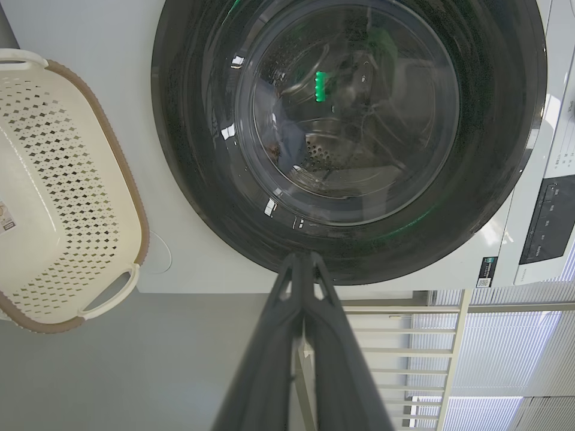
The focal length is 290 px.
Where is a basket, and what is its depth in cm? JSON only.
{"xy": [38, 232], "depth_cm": 40.7}
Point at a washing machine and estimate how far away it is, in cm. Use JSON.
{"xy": [374, 132], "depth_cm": 39.9}
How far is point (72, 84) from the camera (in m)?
0.339
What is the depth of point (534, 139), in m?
0.324
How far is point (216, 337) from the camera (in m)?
0.940
